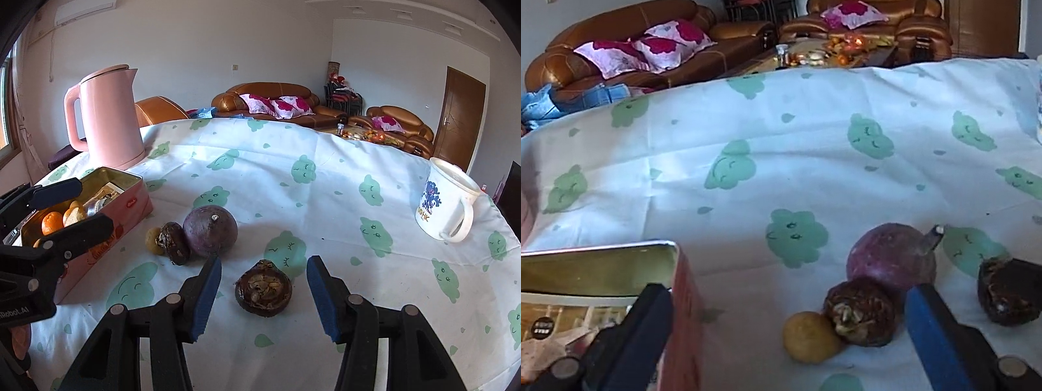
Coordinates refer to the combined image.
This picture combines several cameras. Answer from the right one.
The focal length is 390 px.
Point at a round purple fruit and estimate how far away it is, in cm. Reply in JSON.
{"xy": [892, 262], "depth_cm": 19.1}
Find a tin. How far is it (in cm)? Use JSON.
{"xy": [577, 256], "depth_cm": 21.1}
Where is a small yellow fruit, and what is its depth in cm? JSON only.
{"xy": [809, 335], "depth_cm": 18.1}
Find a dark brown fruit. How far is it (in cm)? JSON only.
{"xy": [860, 313], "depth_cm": 17.6}
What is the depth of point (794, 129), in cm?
40.2
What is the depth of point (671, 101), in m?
0.40
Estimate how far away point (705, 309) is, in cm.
22.6
